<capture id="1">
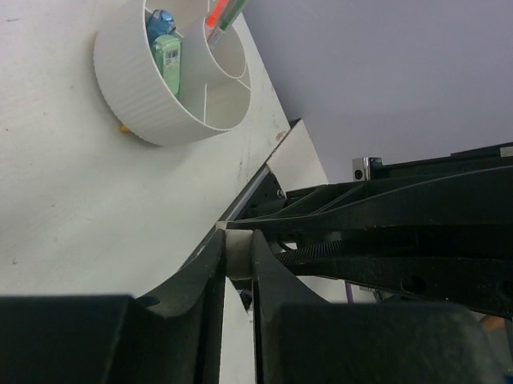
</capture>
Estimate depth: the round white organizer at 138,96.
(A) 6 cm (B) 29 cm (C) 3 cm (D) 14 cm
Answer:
B
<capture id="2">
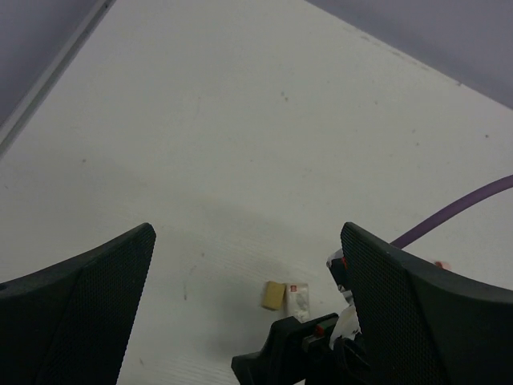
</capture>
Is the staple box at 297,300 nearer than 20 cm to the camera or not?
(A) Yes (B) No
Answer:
B
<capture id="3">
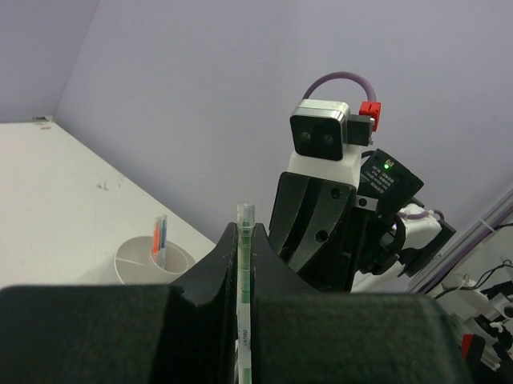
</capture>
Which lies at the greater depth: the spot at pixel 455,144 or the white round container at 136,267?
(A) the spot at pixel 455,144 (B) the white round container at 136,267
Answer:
A
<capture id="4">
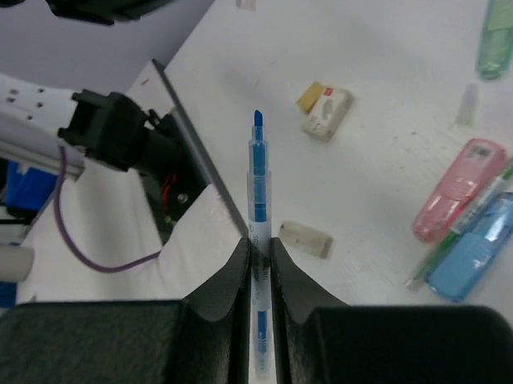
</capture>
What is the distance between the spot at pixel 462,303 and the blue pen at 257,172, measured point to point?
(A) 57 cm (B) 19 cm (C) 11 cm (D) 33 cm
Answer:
B
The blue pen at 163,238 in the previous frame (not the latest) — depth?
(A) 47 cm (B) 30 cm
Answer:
A
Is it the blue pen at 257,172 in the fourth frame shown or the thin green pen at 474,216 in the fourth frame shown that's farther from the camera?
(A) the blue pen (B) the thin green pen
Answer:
B
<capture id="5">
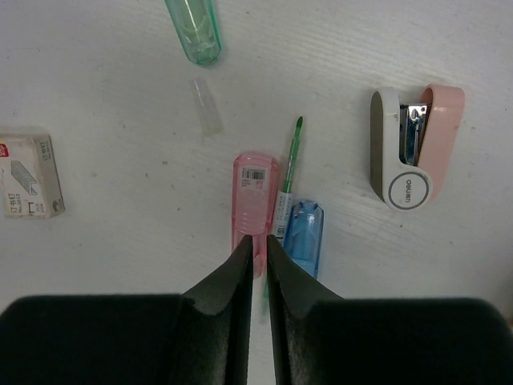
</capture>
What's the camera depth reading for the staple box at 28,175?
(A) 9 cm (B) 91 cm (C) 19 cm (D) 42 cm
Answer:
C
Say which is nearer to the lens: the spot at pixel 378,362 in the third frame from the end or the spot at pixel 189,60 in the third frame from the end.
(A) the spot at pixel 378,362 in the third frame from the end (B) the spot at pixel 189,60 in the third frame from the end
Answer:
A
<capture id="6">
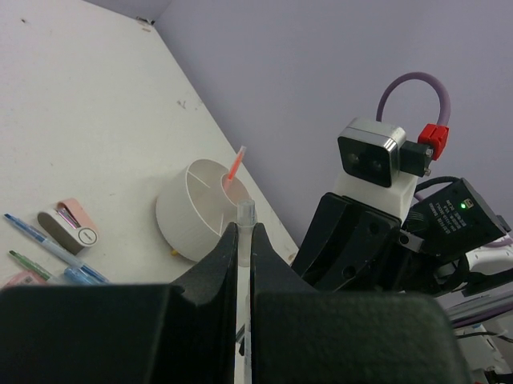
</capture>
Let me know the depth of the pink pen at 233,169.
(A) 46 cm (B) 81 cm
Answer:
A
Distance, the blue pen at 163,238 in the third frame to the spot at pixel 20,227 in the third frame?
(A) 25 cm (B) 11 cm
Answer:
A
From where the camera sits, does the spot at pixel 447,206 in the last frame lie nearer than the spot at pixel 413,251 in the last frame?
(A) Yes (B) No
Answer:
B
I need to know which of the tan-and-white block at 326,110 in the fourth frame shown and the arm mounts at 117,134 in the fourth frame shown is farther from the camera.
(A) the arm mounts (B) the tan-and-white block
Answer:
A
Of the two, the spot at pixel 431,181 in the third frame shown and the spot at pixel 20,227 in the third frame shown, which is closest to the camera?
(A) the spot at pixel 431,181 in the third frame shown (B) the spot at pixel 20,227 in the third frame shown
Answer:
B
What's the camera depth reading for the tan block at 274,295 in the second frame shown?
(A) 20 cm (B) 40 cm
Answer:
B
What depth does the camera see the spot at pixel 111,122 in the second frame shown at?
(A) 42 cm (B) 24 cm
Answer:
A
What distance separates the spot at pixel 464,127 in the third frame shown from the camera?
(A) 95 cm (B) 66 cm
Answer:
B
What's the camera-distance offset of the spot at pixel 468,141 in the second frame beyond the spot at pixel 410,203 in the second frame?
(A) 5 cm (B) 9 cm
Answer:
B
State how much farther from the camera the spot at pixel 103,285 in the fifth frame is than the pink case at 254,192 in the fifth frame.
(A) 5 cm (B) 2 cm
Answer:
A
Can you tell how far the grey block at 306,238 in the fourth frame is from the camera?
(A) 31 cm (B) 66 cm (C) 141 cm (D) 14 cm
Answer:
A
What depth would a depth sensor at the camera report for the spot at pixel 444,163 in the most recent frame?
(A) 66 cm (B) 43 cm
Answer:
A
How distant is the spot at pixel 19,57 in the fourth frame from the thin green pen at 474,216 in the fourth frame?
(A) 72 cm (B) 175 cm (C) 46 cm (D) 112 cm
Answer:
A
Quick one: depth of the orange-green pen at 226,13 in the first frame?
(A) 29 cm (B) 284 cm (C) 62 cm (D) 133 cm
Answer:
A
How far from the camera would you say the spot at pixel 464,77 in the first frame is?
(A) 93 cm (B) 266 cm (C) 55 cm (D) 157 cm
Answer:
C
